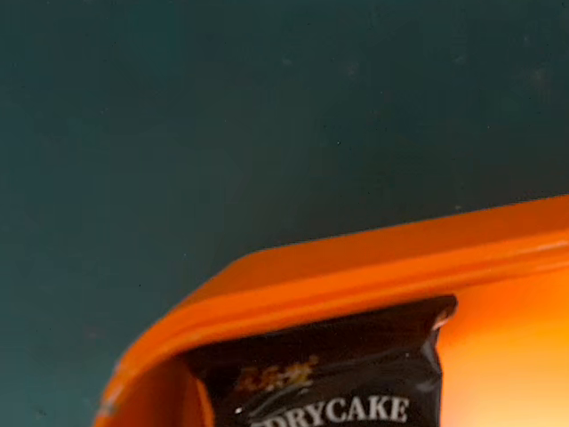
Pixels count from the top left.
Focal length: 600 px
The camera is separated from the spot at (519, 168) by 127 mm.
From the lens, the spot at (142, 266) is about 142 mm away.
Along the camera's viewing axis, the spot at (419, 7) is 129 mm out.
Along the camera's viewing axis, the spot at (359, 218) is 133 mm out.
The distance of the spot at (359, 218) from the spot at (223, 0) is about 50 mm.
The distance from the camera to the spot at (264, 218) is 138 mm.
